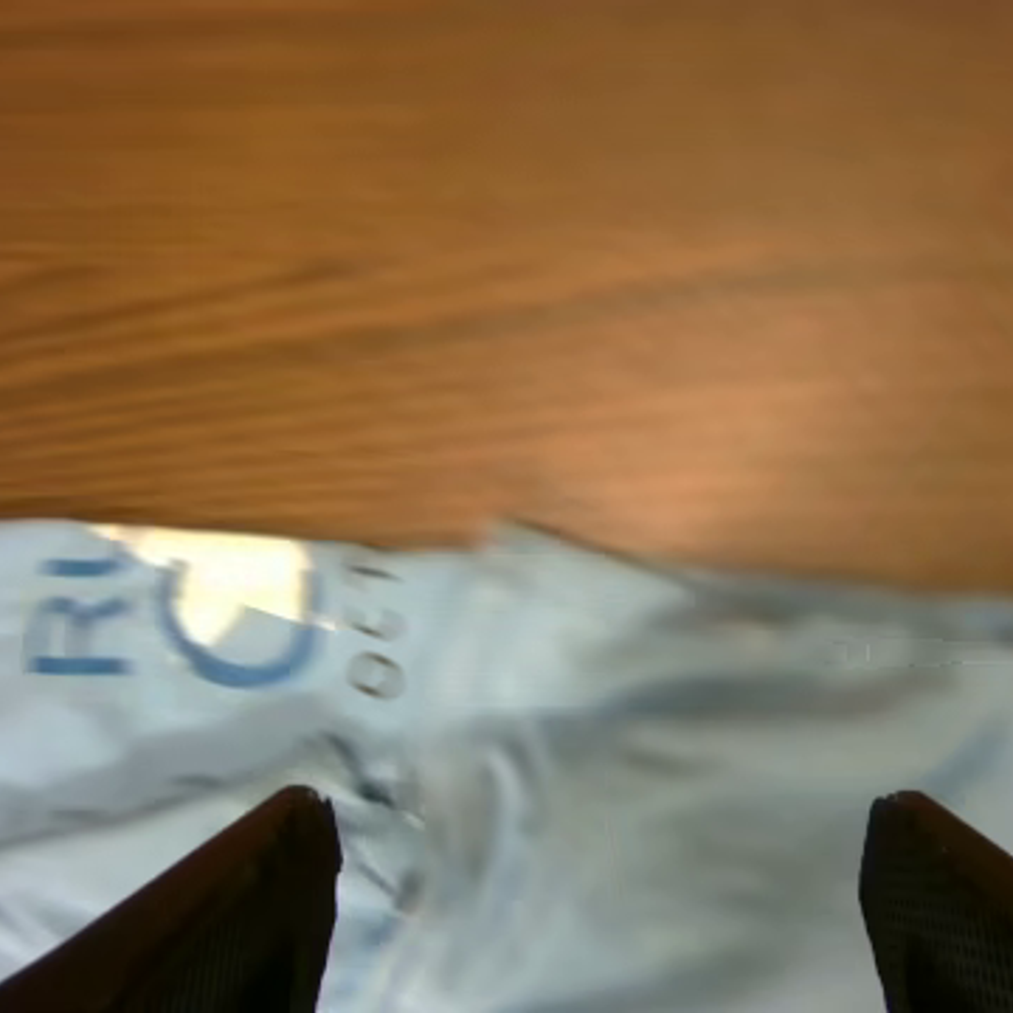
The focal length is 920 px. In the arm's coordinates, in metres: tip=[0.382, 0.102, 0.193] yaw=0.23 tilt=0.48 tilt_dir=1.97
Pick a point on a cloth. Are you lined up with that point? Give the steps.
Cloth: pixel (600, 735)
Going straight down, the gripper lands at: (655, 640)
Error right in the image ~ -0.018 m
Error up in the image ~ -0.032 m
Image right, in the arm's axes = (cos(yaw), sin(yaw)) = (cos(0.23), sin(0.23)) = (0.974, 0.228)
Image up, in the arm's axes = (-sin(yaw), cos(yaw)) = (-0.228, 0.974)
Move = error right * image right + error up * image up = -0.018 * (0.974, 0.228) + (-0.032) * (-0.228, 0.974) = (-0.010, -0.035) m
Target = tip + move = (0.382, 0.102) + (-0.010, -0.035) = (0.372, 0.067) m
Length of the move = sqrt((-0.010)**2 + (-0.035)**2) = 0.036 m
Lined up (within 0.02 m)? 0.036 >= 0.02, so no
